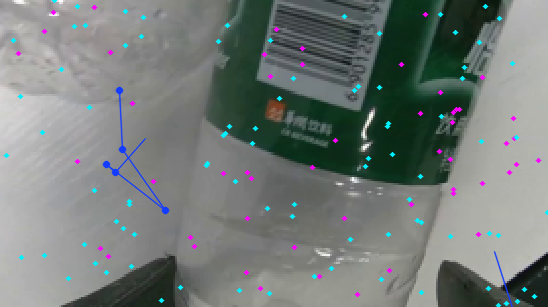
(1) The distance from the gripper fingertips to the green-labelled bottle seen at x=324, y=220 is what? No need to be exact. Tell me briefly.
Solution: From the end effector fingertips to the green-labelled bottle seen at x=324, y=220 it is 2 in.
